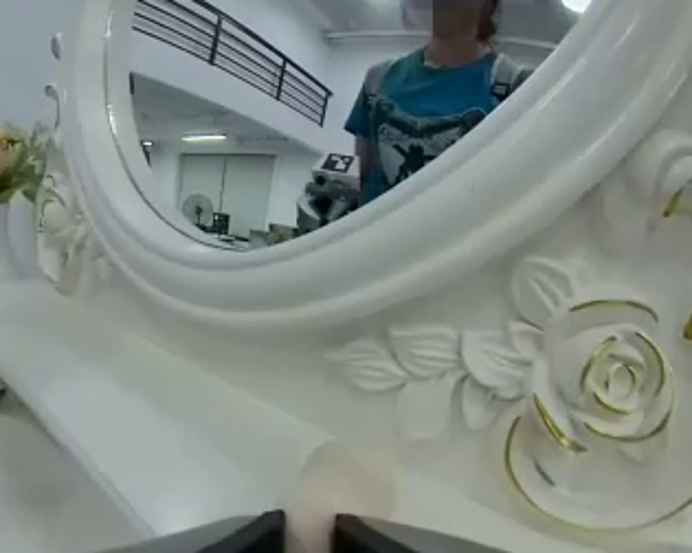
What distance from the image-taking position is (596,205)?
12.5 centimetres

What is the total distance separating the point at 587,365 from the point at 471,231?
0.076 metres

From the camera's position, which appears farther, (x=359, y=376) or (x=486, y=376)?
(x=359, y=376)

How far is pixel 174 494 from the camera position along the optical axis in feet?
0.389

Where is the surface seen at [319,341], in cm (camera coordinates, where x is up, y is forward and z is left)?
(-3.6, 18.5, 1.5)

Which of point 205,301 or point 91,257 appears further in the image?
point 91,257

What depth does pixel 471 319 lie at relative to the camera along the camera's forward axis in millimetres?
152

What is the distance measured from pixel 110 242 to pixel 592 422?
349mm

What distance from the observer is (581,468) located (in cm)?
12.6

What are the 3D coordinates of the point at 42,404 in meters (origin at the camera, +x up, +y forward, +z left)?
(-0.071, 0.149, 0.192)

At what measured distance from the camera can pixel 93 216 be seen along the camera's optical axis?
262 millimetres

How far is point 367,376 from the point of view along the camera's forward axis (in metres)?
0.176

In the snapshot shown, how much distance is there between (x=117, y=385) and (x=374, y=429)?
180 millimetres

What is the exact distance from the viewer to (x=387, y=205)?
0.531ft

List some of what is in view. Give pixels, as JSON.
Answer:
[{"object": "pale pink puff", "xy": [315, 508]}]

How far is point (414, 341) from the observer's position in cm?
16.4

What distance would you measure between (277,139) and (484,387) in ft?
16.321

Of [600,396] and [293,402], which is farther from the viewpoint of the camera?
[293,402]
